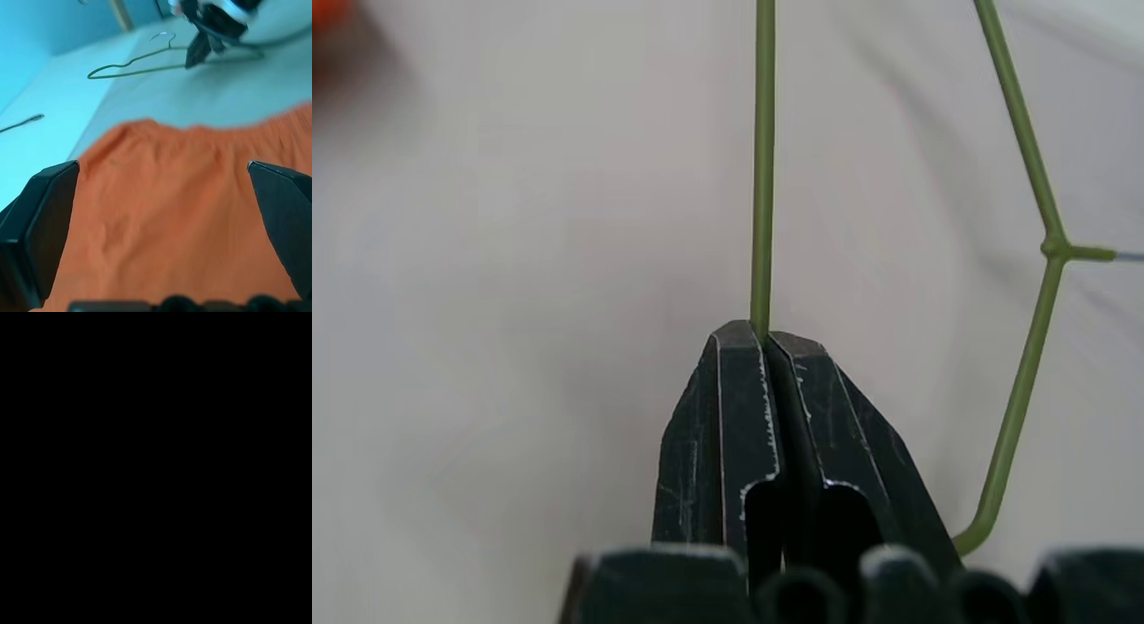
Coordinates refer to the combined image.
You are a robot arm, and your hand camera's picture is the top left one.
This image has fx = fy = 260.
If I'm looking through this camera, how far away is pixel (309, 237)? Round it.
Approx. 7 centimeters.
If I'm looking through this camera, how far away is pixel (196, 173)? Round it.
Approx. 28 centimeters.
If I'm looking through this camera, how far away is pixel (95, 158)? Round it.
Approx. 36 centimeters.
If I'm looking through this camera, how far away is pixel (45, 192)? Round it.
Approx. 7 centimeters.
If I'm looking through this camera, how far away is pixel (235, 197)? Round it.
Approx. 25 centimeters.
